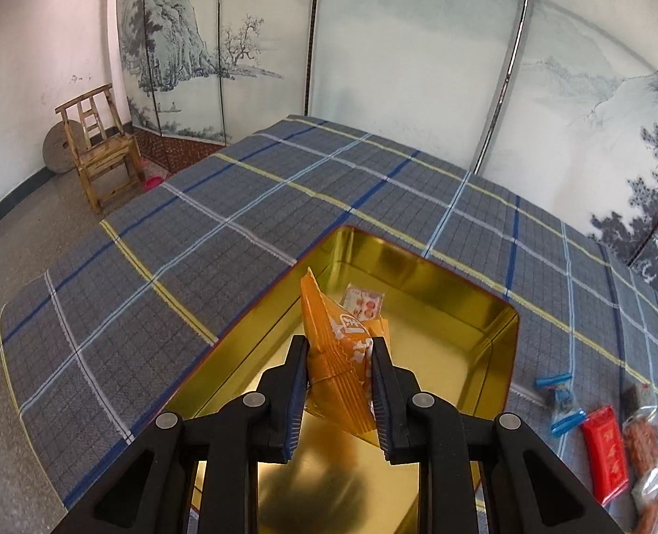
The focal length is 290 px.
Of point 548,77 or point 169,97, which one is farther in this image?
point 169,97

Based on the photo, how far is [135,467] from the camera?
0.04 metres

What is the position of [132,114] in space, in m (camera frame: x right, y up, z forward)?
(-1.237, 0.957, 1.328)

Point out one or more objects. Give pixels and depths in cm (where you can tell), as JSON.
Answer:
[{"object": "plaid tablecloth", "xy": [222, 213], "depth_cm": 32.9}, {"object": "painted screen", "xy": [406, 67], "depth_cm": 54.1}, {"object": "open gold-lined tin", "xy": [429, 279], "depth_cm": 24.0}, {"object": "clear bag", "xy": [642, 440]}, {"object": "orange snack packet", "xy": [335, 355], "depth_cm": 10.4}, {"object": "red packet", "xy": [606, 454]}]

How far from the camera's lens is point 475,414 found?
18.3 cm

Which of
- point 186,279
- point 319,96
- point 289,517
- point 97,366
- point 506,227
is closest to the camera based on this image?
point 289,517

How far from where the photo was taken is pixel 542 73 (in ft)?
1.22

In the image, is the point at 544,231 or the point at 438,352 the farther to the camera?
the point at 544,231

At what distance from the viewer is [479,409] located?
0.18 metres

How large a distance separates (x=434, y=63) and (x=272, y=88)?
52.0cm

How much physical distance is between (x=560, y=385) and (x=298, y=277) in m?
0.27

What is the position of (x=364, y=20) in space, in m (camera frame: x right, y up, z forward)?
(0.080, 0.589, 0.502)

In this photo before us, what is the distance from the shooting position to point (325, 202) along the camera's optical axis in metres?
0.36

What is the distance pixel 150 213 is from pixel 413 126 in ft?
1.97

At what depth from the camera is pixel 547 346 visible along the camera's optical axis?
0.23 m

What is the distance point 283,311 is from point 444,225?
0.24m

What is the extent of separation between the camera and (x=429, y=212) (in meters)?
0.37

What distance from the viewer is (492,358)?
21.0cm
